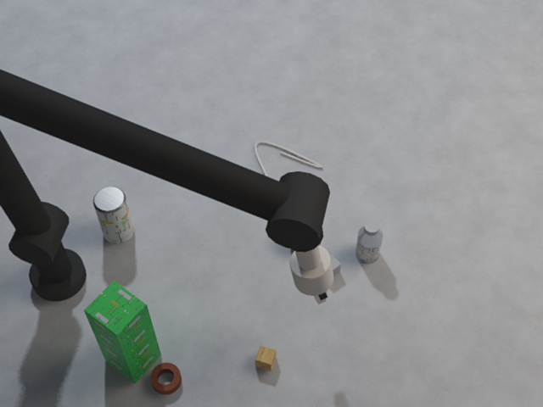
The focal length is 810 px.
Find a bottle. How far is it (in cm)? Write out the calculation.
Pixel: (369, 242)
Edge pixels: (357, 239), (381, 243)
Span in pixels = √((381 − 357)² + (243 − 239)²) = 24 px
Real span ≈ 4.7 cm
Distance from the camera = focal length × real span / span in pixels = 810 × 4.7 / 24 = 158.6 cm
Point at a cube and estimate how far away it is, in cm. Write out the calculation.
Pixel: (265, 358)
Edge pixels: (262, 368), (269, 347)
Span in pixels = √((269 − 262)² + (368 − 347)²) = 22 px
Real span ≈ 4.2 cm
Distance from the camera = focal length × real span / span in pixels = 810 × 4.2 / 22 = 154.6 cm
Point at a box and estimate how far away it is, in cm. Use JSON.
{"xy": [124, 331], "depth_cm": 137.8}
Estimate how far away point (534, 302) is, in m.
1.62
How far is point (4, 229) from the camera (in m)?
1.74
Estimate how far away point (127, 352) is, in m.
1.43
